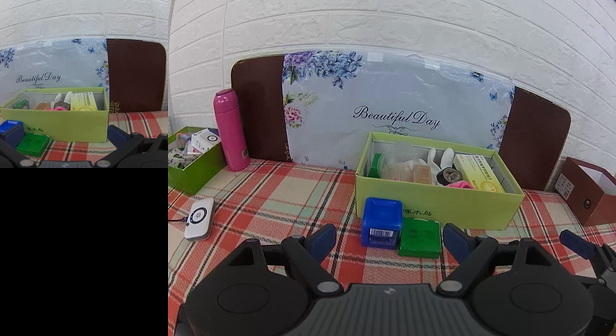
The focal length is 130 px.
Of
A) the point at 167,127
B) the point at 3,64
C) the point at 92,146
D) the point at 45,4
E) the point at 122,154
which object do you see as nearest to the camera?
the point at 122,154

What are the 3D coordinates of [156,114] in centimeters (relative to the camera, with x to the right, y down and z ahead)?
(24.6, 9.7, 38.3)

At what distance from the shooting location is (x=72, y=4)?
0.388 m

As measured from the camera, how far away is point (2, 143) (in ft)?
0.207

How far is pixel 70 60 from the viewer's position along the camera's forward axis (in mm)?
413

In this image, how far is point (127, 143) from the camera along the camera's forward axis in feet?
0.248

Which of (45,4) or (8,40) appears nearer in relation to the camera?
(45,4)

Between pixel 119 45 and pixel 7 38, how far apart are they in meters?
0.413

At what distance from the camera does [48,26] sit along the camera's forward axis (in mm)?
412

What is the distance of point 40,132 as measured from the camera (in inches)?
11.82

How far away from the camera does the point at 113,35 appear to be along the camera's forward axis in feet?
1.339

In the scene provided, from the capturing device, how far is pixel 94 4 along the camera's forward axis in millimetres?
384

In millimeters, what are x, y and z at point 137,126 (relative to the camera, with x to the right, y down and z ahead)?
(158, 117, 343)

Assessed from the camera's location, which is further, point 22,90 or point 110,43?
point 22,90

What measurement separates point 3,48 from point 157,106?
630 mm

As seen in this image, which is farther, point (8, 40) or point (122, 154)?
point (8, 40)

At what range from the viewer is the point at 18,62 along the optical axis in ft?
1.389

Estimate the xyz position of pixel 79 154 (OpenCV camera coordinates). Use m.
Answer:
(-0.005, 0.154, 0.257)

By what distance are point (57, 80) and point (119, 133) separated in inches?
13.76

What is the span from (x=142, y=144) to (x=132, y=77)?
35.8 cm

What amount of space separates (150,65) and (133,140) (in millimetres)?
384

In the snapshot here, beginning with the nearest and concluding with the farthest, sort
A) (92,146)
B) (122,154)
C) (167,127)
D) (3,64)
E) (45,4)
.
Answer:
(122,154) → (92,146) → (167,127) → (45,4) → (3,64)

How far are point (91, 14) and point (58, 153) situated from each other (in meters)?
0.416
